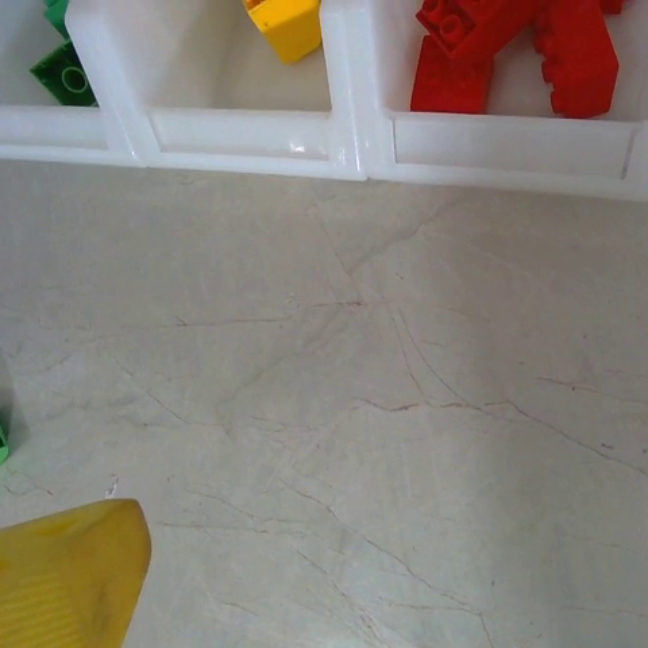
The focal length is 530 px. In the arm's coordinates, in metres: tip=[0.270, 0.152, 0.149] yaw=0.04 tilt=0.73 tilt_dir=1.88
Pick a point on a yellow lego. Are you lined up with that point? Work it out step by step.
Yellow lego: pixel (289, 23)
Going straight down, the gripper lands at: (484, 483)
Gap right in the picture ≈ -0.083 m
Gap up in the picture ≈ 0.220 m
Picture right, in the arm's axes = (cos(yaw), sin(yaw)) = (cos(0.04), sin(0.04)) = (0.999, 0.040)
Picture up, in the arm's axes = (-sin(yaw), cos(yaw)) = (-0.040, 0.999)
Move = gap right * picture right + gap up * picture up = -0.083 * (0.999, 0.040) + 0.220 * (-0.040, 0.999) = (-0.092, 0.216) m
Target = tip + move = (0.270, 0.152) + (-0.092, 0.216) = (0.178, 0.368) m
Distance to move = sqrt((-0.092)^2 + 0.216^2) = 0.235 m
Lined up (within 0.02 m)? 0.235 >= 0.02, so no
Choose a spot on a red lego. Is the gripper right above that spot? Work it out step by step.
Red lego: pixel (448, 87)
Going straight down, the gripper lands at: (484, 483)
Gap right in the picture ≈ -0.005 m
Gap up in the picture ≈ 0.169 m
Picture right, in the arm's axes = (cos(yaw), sin(yaw)) = (cos(0.04), sin(0.04)) = (0.999, 0.040)
Picture up, in the arm's axes = (-sin(yaw), cos(yaw)) = (-0.040, 0.999)
Move = gap right * picture right + gap up * picture up = -0.005 * (0.999, 0.040) + 0.169 * (-0.040, 0.999) = (-0.012, 0.169) m
Target = tip + move = (0.270, 0.152) + (-0.012, 0.169) = (0.258, 0.321) m
Distance to move = sqrt((-0.012)^2 + 0.169^2) = 0.169 m
Lined up (within 0.02 m)? 0.169 >= 0.02, so no
